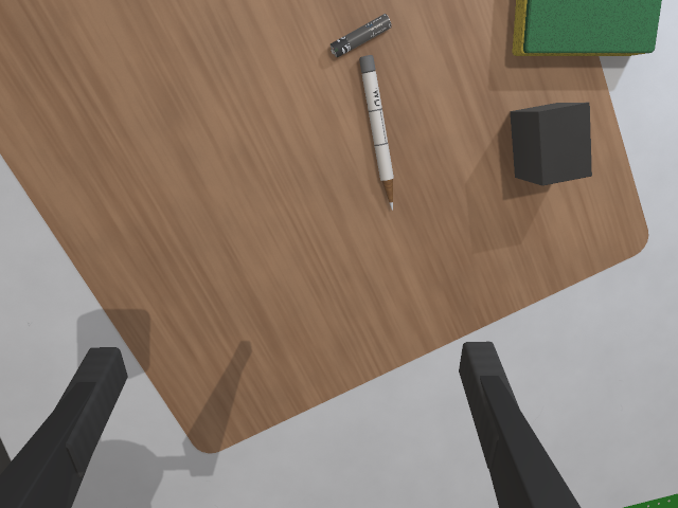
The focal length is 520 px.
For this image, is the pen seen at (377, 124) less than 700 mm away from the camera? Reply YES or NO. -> YES.
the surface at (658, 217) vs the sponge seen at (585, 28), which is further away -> The surface at (658, 217).
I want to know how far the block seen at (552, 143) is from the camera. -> 361 mm.
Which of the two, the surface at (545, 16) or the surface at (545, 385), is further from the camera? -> The surface at (545, 385).
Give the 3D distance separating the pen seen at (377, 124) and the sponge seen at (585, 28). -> 157 mm.
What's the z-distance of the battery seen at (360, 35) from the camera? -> 363 mm.
